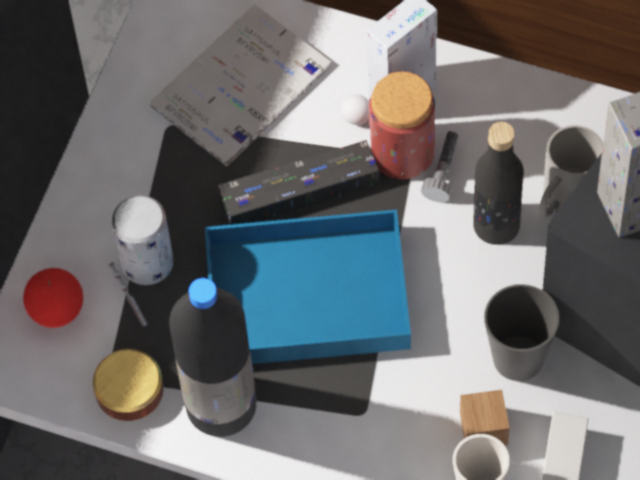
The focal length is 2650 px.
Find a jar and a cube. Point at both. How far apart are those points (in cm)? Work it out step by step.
Jar: pixel (402, 125), depth ≈ 327.0 cm
Cube: pixel (484, 415), depth ≈ 317.8 cm
Gap across the image ≈ 36.5 cm
Depth gap = 327.0 − 317.8 = 9.2 cm
Total distance = √(gap across the image² + depth gap²) = √(36.5² + 9.2²) = 37.6 cm
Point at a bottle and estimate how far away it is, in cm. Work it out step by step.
Pixel: (498, 188)
Edge pixels: (474, 181), (522, 185)
Size in pixels = √((522 − 474)² + (185 − 181)²) = 48 px
Physical size ≈ 5.8 cm
Distance from the camera = focal length × physical size ÷ size in pixels = 2650 × 5.8 ÷ 48 = 320.2 cm
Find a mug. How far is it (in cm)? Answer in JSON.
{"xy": [567, 164], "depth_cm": 337.8}
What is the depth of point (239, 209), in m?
3.336
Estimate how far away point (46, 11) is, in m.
3.684
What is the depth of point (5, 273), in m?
3.851
